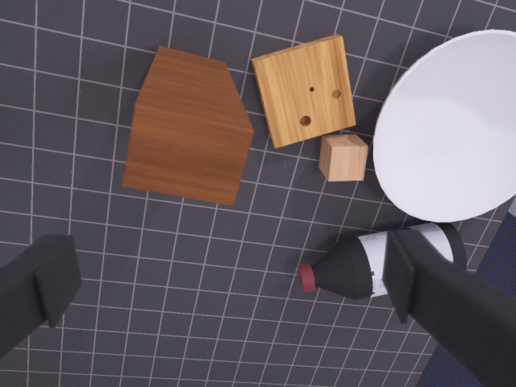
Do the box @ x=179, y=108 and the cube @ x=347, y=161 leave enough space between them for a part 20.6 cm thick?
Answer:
No
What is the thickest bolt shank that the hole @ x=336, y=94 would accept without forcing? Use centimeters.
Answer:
0.9 cm
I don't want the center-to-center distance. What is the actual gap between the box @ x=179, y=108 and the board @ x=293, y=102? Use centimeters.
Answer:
2.4 cm
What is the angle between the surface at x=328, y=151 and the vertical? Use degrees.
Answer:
2°
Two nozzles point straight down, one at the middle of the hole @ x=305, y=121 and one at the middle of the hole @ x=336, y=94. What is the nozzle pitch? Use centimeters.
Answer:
3.9 cm
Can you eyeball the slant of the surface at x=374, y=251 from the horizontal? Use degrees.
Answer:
62°
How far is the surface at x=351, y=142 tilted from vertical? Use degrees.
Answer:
0°
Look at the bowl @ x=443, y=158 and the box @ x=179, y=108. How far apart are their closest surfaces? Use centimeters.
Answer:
14.3 cm
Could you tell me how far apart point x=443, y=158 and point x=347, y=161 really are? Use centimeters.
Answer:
12.7 cm
